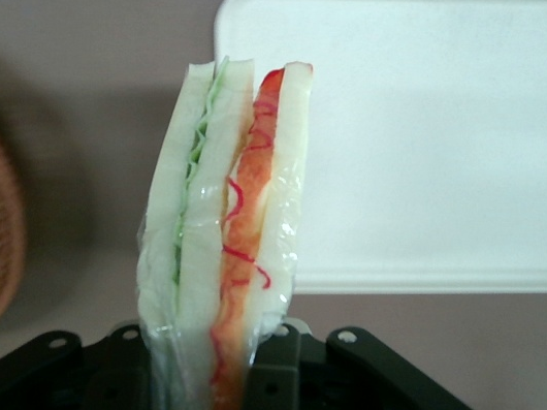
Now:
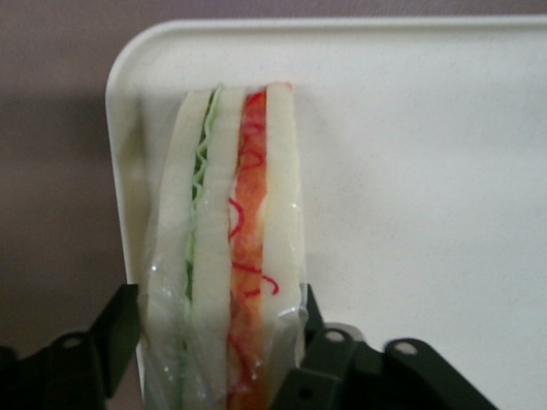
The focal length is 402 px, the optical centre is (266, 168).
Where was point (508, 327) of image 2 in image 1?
[439, 180]
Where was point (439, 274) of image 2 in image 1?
[400, 143]
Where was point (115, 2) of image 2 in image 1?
out of view
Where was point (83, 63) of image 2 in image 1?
[204, 8]
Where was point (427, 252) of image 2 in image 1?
[393, 130]
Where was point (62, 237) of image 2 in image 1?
hidden
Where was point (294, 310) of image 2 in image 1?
moved
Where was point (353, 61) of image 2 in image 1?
[356, 14]
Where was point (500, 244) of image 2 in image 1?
[435, 126]
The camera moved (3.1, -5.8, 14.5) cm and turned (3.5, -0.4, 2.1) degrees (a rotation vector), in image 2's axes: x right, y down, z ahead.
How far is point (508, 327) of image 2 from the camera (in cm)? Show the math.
In image 1: (439, 180)
Lens distortion: small
With the camera's turn undone = (439, 180) rotated by (-3.5, 0.4, -2.1) degrees = (444, 198)
Shift in y = 198 - 327 = -129 px
Pixels from centre = 198 - 168 = 30 px
Depth = (focal length * move down - pixels from centre * move ahead) / shift = (402 * (-5.8) - 30 * 14.5) / (-129) = (-2331.6 - 435) / (-129) = -2766.6 / (-129) = 21.4 cm
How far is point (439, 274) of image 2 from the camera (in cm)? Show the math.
In image 1: (400, 143)
Lens distortion: small
With the camera's turn undone = (400, 143) rotated by (-3.5, 0.4, -2.1) degrees = (402, 163)
Shift in y = 163 - 274 = -111 px
Pixels from centre = 163 - 168 = -5 px
Depth = (focal length * move down - pixels from centre * move ahead) / shift = (402 * (-5.8) - (-5) * 14.5) / (-111) = (-2331.6 - (-72.5)) / (-111) = -2259.1 / (-111) = 20.4 cm
